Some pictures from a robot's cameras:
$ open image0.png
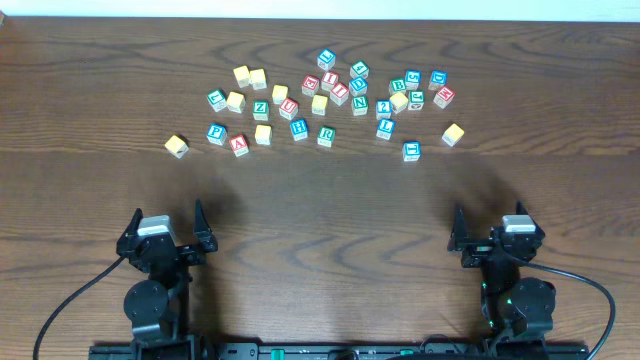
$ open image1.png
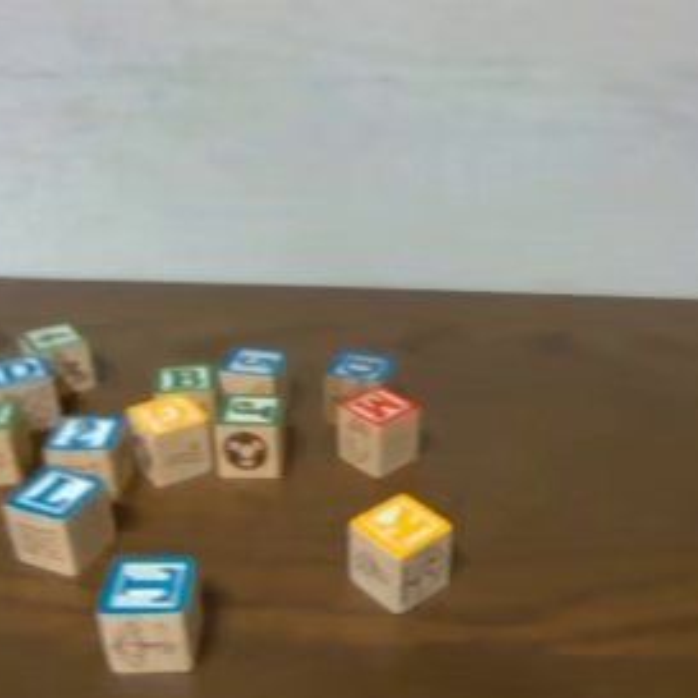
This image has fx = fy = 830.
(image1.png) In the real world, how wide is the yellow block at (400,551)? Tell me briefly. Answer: The yellow block at (400,551) measures 4.1 centimeters across.
